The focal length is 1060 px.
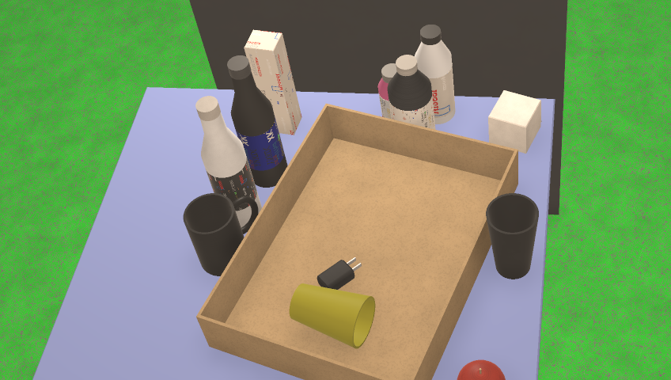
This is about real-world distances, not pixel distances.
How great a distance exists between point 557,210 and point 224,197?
103.0 cm

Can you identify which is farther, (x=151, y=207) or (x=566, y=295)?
(x=566, y=295)

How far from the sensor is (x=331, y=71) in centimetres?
206.4

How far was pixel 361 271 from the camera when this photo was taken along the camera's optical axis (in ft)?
4.827

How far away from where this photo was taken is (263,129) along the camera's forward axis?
4.934ft

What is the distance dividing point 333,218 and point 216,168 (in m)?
0.195

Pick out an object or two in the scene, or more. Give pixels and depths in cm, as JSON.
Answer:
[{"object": "box", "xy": [274, 77], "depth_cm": 156.5}, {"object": "plug", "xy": [338, 275], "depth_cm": 144.8}, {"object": "bottle", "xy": [411, 94], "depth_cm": 150.6}]

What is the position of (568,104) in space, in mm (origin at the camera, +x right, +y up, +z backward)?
(547, 202, -2487)

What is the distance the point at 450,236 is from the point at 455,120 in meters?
0.224

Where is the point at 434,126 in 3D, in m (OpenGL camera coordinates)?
(0.147, 0.095, -1.579)

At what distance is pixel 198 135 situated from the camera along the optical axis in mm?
1686

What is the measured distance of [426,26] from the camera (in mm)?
1529

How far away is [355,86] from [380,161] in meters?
0.515

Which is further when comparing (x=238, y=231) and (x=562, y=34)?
(x=562, y=34)

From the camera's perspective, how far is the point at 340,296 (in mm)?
1371

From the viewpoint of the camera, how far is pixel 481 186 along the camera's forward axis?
1.538 metres

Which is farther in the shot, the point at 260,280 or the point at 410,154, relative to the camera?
the point at 410,154

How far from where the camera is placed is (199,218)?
4.899ft
